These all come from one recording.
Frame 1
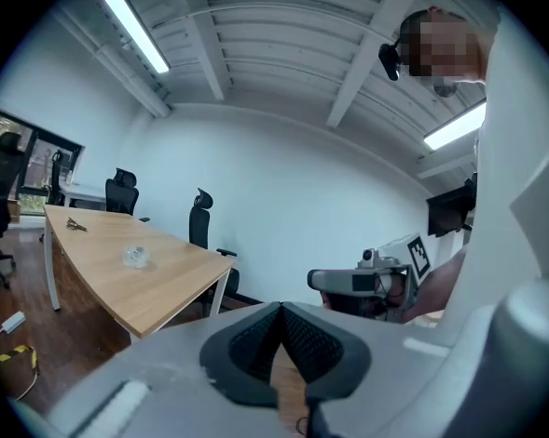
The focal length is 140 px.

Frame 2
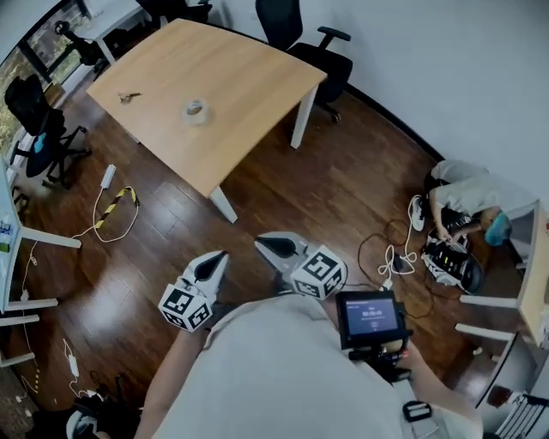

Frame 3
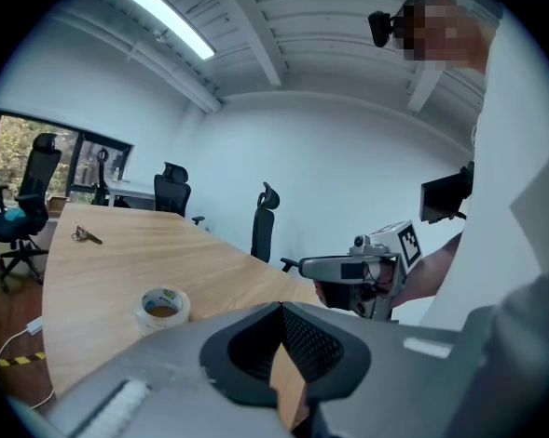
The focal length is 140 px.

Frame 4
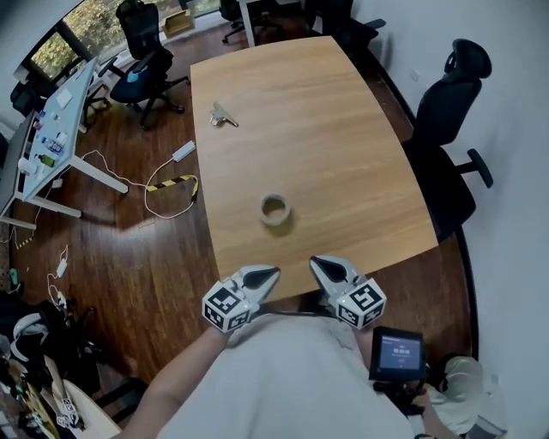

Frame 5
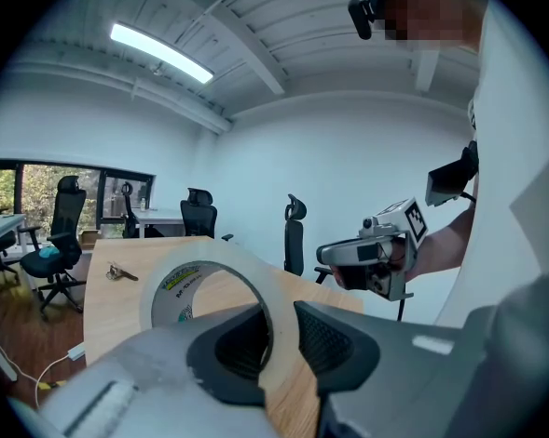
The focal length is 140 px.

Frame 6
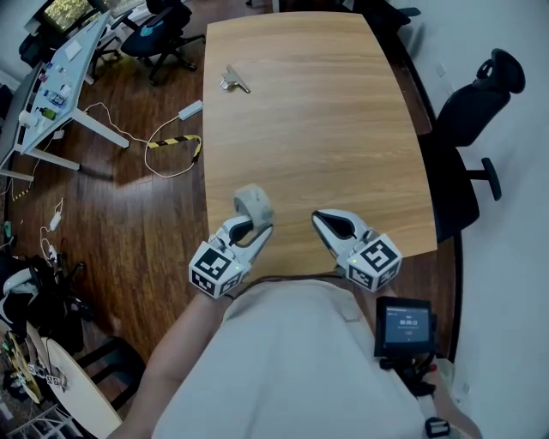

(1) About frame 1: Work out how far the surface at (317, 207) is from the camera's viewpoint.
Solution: That's 177 cm.
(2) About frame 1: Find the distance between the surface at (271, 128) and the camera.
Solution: Depth: 185 cm.
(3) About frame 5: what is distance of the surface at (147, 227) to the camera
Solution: Depth: 160 cm.
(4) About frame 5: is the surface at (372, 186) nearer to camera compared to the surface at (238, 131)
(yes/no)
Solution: Yes
